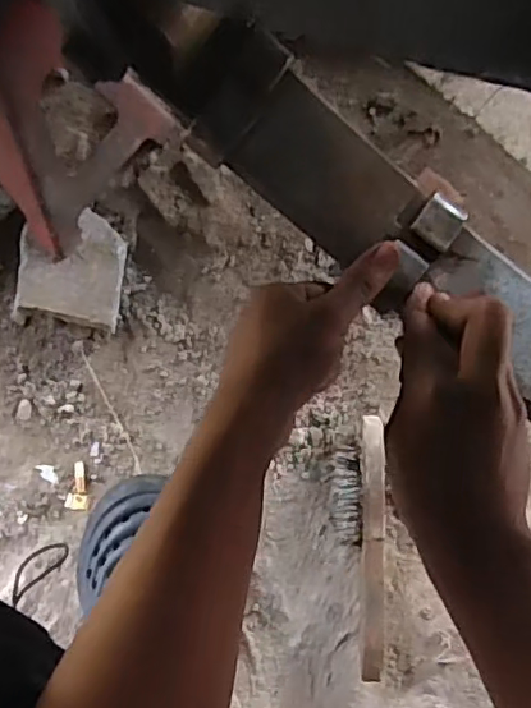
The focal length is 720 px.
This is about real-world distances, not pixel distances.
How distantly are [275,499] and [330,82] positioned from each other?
42.2cm

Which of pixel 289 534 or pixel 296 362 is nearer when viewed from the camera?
pixel 296 362

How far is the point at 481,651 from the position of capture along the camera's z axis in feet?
1.138

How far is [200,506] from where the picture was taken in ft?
1.144

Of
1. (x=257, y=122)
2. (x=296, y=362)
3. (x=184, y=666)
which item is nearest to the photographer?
(x=184, y=666)

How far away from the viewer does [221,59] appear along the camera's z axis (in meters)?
0.422

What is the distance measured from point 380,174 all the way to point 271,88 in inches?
3.14

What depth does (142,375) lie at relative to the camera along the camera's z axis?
0.734m

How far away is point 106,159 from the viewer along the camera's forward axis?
0.718 metres

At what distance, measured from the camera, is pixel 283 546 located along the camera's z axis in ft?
2.207

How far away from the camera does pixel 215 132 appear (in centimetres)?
43.6

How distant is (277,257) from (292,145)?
282mm

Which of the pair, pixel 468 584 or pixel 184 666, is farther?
pixel 468 584

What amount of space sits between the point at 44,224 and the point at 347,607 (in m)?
0.457

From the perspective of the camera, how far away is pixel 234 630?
0.343 meters

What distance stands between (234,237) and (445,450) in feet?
1.353

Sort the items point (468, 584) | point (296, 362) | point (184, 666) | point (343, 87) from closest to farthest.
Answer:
point (184, 666), point (468, 584), point (296, 362), point (343, 87)

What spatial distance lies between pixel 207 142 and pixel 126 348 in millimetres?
342

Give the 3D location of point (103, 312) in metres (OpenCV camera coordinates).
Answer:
(-0.157, -0.037, 0.718)

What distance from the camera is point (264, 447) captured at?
0.378m

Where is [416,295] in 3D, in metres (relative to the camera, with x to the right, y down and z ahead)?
(0.091, -0.033, 0.443)

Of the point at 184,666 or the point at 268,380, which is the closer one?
the point at 184,666

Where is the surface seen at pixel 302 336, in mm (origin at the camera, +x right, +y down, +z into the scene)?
(20, -8, 400)
